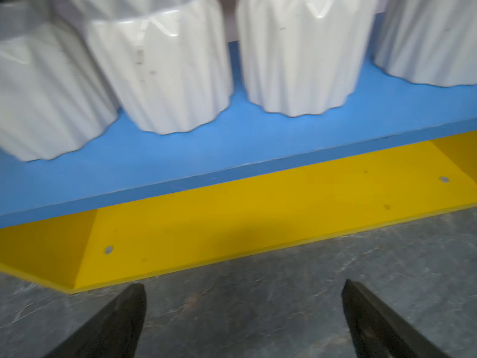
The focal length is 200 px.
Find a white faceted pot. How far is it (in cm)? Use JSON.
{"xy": [303, 39], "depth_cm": 11.8}
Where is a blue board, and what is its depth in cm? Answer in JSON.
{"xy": [133, 164], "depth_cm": 14.2}
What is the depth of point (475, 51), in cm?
13.9
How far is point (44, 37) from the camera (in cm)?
12.3
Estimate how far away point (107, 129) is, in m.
0.17
